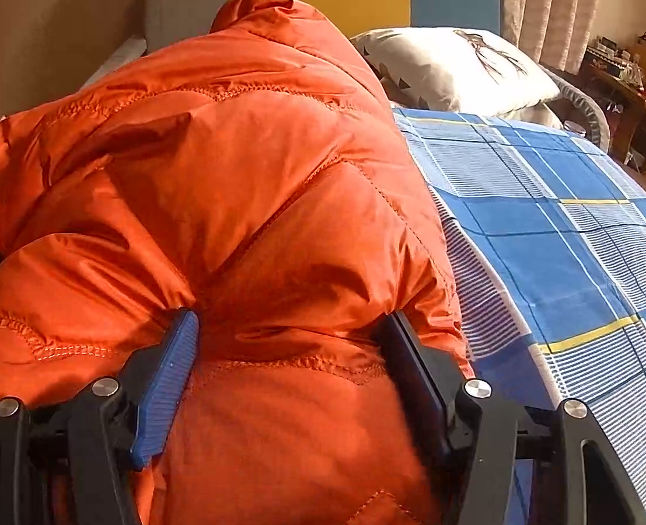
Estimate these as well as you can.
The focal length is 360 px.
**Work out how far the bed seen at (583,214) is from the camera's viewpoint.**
About 31.0 cm

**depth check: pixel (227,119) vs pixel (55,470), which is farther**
Pixel (227,119)

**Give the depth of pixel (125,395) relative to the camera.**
About 6.6 cm

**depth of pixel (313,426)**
About 8.0 cm

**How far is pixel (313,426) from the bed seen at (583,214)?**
About 37.4 cm

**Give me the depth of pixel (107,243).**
About 9.0 cm

